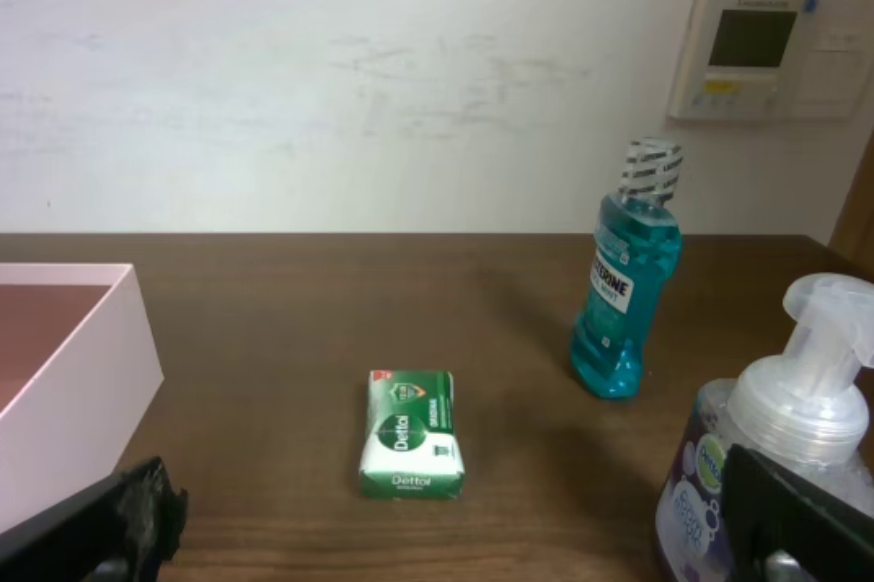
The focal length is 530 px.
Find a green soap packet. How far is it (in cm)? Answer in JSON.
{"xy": [410, 470], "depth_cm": 28.4}
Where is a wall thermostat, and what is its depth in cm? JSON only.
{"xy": [780, 54], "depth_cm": 56.1}
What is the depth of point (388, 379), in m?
0.340
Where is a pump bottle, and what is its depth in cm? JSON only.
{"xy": [791, 413], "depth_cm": 19.2}
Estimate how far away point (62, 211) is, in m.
0.586
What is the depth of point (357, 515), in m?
0.287
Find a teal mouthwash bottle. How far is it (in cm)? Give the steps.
Location: (638, 233)
Edges: (605, 396), (658, 141)
Size in the image = √((658 - 605)² + (396 - 141)²) = 260 px
Real size ≈ 17.5 cm
Depth = focal length · real size / size in the image = 530 · 17.5 / 260 = 35.7 cm
